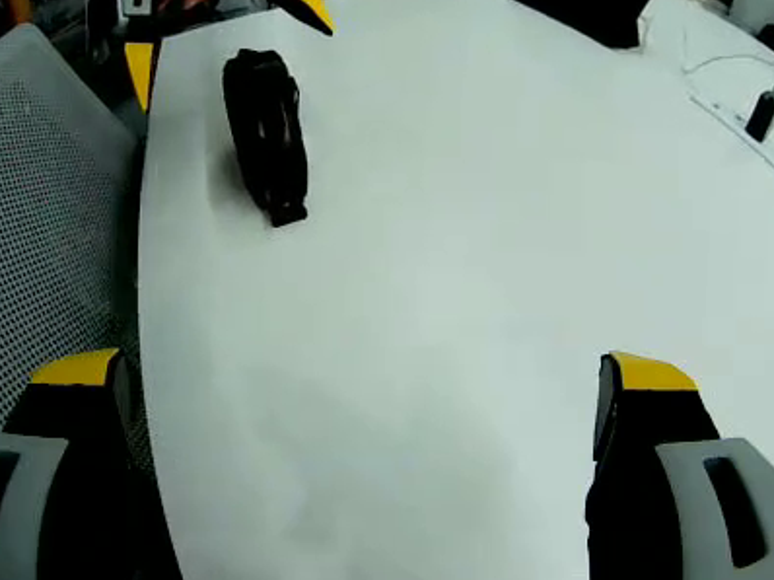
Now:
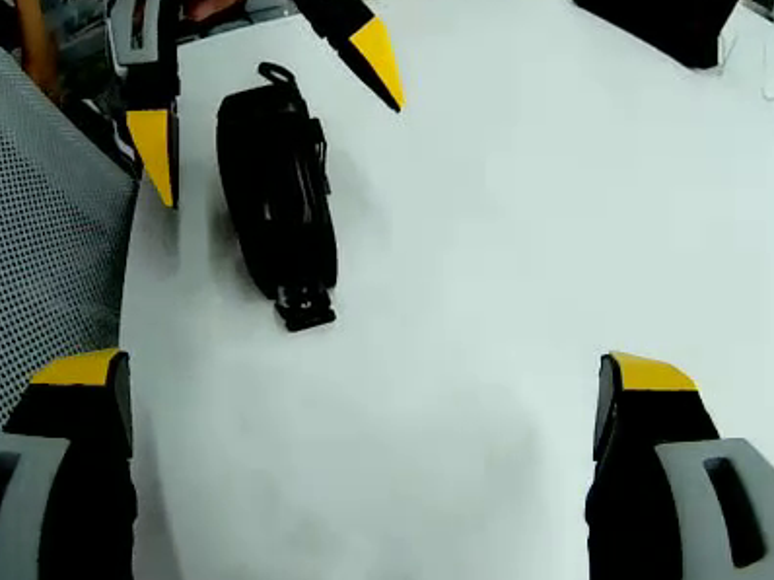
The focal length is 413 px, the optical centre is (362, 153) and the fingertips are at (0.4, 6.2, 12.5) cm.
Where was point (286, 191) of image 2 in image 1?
[274, 116]
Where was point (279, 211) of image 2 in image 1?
[269, 130]
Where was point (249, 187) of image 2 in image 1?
[247, 111]
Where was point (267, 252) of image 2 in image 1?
[258, 163]
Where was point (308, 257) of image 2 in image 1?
[289, 167]
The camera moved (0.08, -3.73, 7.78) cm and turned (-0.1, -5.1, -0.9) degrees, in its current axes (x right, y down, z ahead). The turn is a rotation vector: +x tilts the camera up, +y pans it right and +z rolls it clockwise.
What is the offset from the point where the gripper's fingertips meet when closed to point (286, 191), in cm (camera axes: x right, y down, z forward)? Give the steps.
In image 1: (274, 116)
Lens distortion: small
Without the rotation = (274, 116) rotated by (0.1, 5.1, 0.9) degrees = (312, 115)
Shift in y = 115 - 191 = -76 px
Pixels from centre = 115 - 153 = -38 px
Depth = (focal length × move down - pixels from centre × move ahead) / shift = (413 × (-3.73) - (-38) × 7.78) / (-76) = (-1540.49 - (-295.64)) / (-76) = -1244.85 / (-76) = 16.4 cm
Right of the camera = (x - centre x) × depth / focal length = (286 - 362) × 16.4 / 413 = -3.0 cm
Down from the camera = (y - centre y) × depth / focal length = (191 - 153) × 16.4 / 413 = 1.5 cm
Offset = (right, down, depth) - fingertips = (-3.0, 1.5, 16.4) - (0.4, 6.2, 12.5) = (-3.4, -4.7, 3.9) cm
Between the fingers? no
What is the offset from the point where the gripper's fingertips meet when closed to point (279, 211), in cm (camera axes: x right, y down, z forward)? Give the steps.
In image 1: (269, 130)
Lens distortion: small
Without the rotation = (269, 130) rotated by (0.1, 5.1, 0.9) degrees = (307, 128)
Shift in y = 128 - 211 = -83 px
Pixels from centre = 128 - 153 = -25 px
Depth = (focal length × move down - pixels from centre × move ahead) / shift = (413 × (-3.73) - (-25) × 7.78) / (-83) = (-1540.49 - (-194.5)) / (-83) = -1345.99 / (-83) = 16.2 cm
Right of the camera = (x - centre x) × depth / focal length = (279 - 362) × 16.2 / 413 = -3.3 cm
Down from the camera = (y - centre y) × depth / focal length = (211 - 153) × 16.2 / 413 = 2.3 cm
Offset = (right, down, depth) - fingertips = (-3.3, 2.3, 16.2) - (0.4, 6.2, 12.5) = (-3.7, -3.9, 3.7) cm
Between the fingers? no
